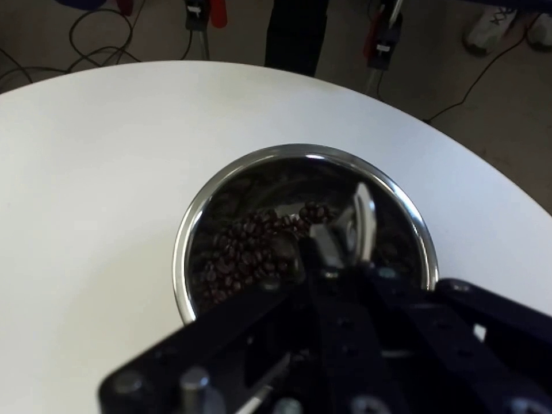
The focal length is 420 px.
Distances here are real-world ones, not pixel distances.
need distance the spot at column 493, row 91 to the spot at column 215, row 158
My estimate is 125.7 cm.

What's the difference between how far the spot at column 497, row 119 is and how far the spot at column 309, row 282 is from the camera?
Estimated 122.2 cm.

Work out whether the spot at column 493, row 91 or the spot at column 25, row 357 is the more distant one.
My answer is the spot at column 493, row 91.

Depth estimate for the spot at column 215, row 158, please.
The depth is 43.1 cm.

Tell me how far it is between the spot at column 194, row 153 and the spot at column 309, row 282.
Roughly 32.7 cm.

What is the true 3D distance from the spot at column 66, row 285 to the spot at column 25, row 357?
About 6.9 cm apart.

